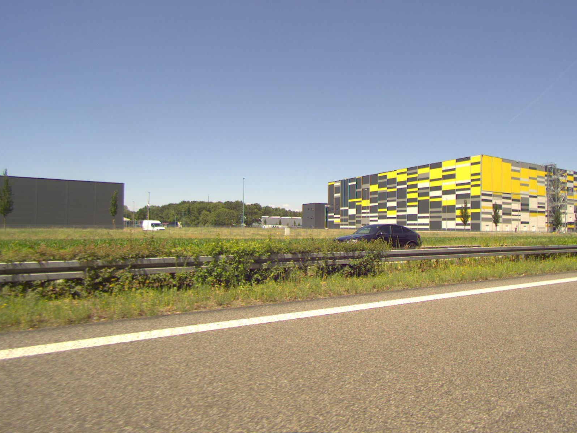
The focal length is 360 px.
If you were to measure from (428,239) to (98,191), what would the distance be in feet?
239

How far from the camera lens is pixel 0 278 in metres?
5.90

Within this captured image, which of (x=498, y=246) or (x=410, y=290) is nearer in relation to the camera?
(x=410, y=290)

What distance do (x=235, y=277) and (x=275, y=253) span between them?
1.10 metres

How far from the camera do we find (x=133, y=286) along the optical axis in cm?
698

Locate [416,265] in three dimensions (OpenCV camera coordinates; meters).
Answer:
(3.93, 1.43, 10.69)

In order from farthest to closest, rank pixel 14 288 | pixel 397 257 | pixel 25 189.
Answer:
pixel 25 189 > pixel 397 257 > pixel 14 288

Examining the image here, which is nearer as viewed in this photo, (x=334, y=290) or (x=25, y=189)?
(x=334, y=290)

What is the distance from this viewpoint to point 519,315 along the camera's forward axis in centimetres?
556

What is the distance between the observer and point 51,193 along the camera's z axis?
67.6m

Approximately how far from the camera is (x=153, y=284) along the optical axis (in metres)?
7.15

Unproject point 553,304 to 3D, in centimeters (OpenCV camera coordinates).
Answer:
(487, 156, 632)

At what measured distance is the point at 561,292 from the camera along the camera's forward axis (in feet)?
24.1

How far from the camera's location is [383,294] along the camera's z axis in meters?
6.98

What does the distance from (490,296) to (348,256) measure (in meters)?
3.47

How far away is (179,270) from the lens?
283 inches

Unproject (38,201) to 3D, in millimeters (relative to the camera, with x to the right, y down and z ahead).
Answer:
(-45375, -2564, 66616)

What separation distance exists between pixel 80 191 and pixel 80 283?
7305cm

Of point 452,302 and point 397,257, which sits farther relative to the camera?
point 397,257

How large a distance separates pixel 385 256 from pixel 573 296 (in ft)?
13.9

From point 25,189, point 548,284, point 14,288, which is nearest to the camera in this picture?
point 14,288

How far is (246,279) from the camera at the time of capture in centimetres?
783

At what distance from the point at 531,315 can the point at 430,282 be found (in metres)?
2.78
